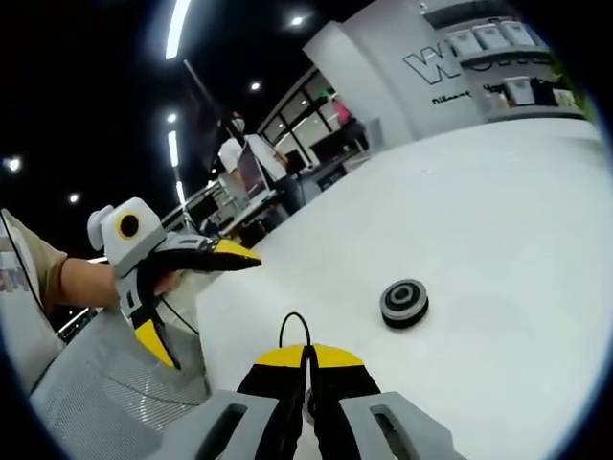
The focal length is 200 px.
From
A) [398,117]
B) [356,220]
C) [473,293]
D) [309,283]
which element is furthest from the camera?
[398,117]

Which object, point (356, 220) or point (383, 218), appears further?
point (356, 220)

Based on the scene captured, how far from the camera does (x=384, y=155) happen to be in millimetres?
881

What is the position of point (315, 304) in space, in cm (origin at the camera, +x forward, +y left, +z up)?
(23.7, -0.8, -7.3)

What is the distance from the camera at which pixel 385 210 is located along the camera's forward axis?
353mm

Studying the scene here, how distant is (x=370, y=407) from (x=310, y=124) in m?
3.797

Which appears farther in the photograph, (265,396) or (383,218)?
(383,218)

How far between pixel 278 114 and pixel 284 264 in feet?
13.022

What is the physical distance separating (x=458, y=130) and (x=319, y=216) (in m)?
0.787

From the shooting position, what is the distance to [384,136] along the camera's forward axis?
182.6 centimetres

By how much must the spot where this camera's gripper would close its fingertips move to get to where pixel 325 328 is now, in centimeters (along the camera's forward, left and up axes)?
(6.8, -1.3, -2.5)

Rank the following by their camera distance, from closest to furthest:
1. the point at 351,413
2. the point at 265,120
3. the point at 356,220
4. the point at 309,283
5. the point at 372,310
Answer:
the point at 351,413
the point at 372,310
the point at 309,283
the point at 356,220
the point at 265,120

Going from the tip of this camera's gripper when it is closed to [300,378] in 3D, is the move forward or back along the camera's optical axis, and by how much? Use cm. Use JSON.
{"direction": "back", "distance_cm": 5.8}

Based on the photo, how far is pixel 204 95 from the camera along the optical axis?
0.450m

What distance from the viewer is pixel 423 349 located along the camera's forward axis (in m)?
0.116

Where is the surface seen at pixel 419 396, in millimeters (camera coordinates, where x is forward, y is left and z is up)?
(87, -71, -98)

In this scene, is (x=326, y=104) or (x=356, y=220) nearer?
(x=356, y=220)

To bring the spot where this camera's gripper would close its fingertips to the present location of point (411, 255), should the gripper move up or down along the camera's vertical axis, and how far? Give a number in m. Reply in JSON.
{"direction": "up", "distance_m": 0.048}

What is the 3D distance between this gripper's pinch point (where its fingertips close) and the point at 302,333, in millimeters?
87

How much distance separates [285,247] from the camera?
0.479 metres

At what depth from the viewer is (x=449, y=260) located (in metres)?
0.170

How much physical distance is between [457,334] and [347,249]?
0.709ft

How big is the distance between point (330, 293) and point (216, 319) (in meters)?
0.244

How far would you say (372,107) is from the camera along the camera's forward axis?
1.741m

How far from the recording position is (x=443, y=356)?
10.0 centimetres

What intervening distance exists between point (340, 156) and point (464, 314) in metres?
2.191

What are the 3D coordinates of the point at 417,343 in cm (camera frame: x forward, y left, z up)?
(12.3, -8.2, -7.6)
